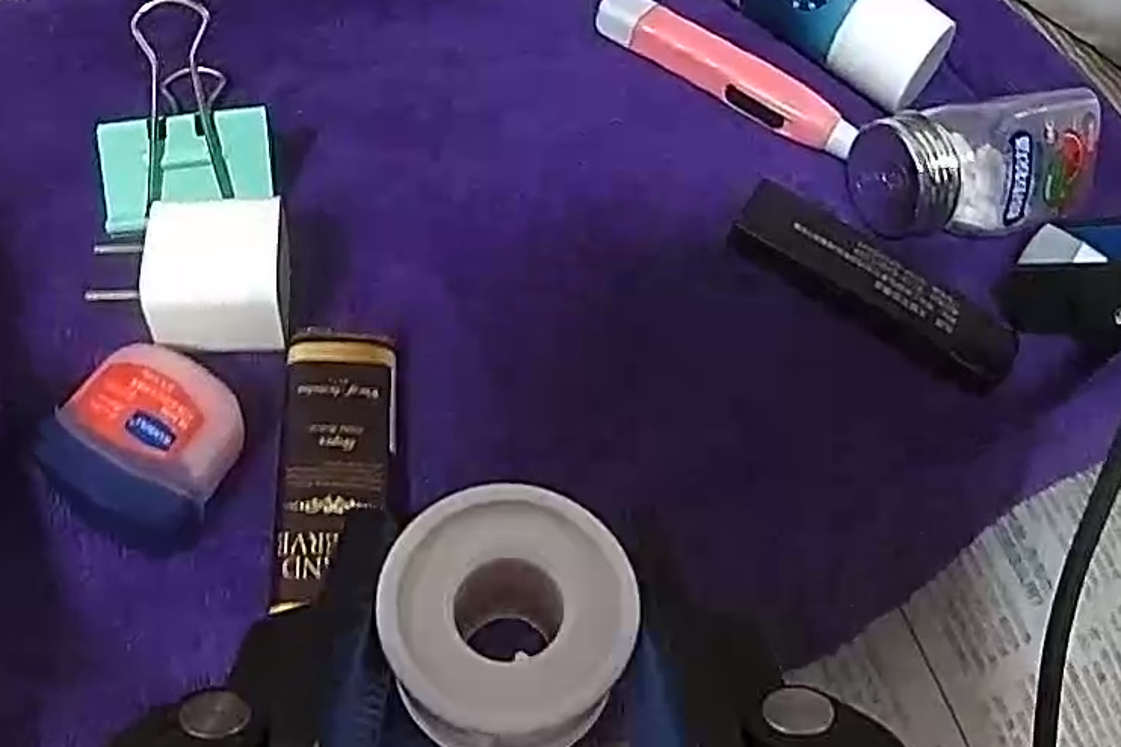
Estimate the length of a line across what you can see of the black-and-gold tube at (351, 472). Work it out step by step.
Physical size ≈ 2.2 cm
Edge pixels: (279, 467), (392, 475)
Size in pixels = sqrt((392 - 279)^2 + (475 - 467)^2) = 113 px
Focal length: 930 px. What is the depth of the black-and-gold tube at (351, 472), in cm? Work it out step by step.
Depth = focal length * physical size / size in pixels = 930 * 2.2 / 113 = 18.1 cm
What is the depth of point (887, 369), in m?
0.210
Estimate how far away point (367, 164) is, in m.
0.228
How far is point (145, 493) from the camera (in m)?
0.156
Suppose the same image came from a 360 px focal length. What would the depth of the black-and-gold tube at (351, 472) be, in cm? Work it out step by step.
Depth = focal length * physical size / size in pixels = 360 * 2.2 / 113 = 7.0 cm
